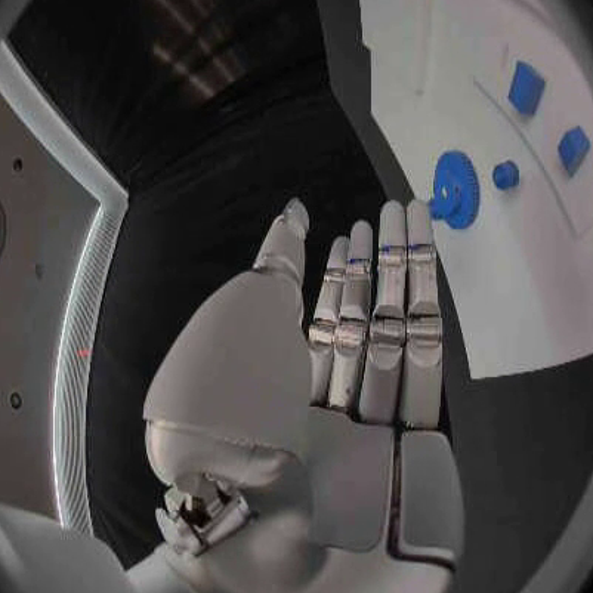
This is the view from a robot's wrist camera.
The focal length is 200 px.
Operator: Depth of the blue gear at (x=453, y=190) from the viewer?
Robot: 14.0 cm.
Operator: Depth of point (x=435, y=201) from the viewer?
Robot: 17.3 cm.
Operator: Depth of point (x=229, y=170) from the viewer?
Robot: 95.9 cm.
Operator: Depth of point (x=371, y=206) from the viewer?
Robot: 69.0 cm.
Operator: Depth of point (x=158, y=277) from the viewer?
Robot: 91.6 cm.
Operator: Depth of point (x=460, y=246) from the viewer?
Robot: 16.9 cm.
